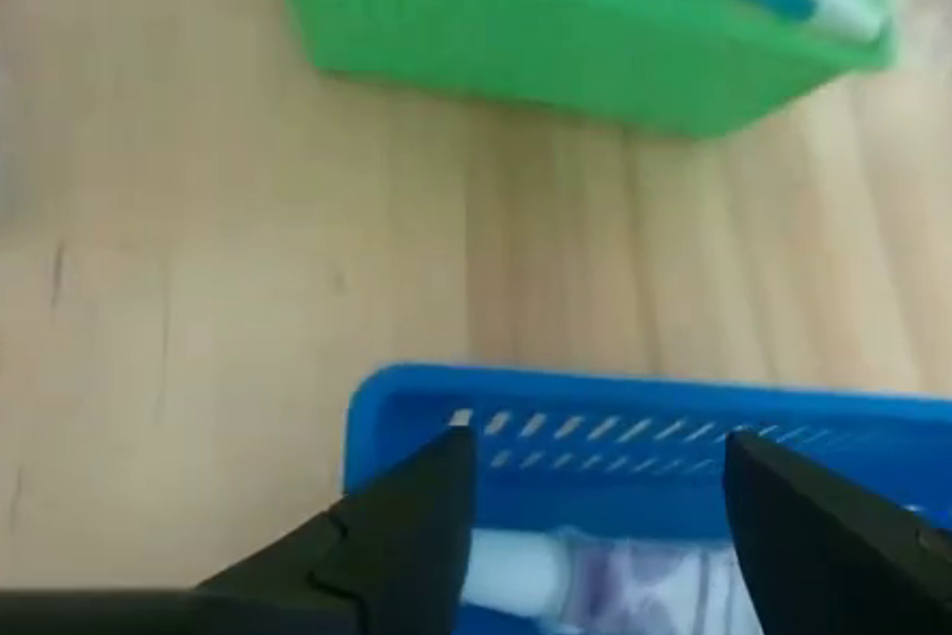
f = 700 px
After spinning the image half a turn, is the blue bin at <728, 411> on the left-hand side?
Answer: yes
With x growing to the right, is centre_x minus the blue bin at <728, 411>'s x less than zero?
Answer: yes
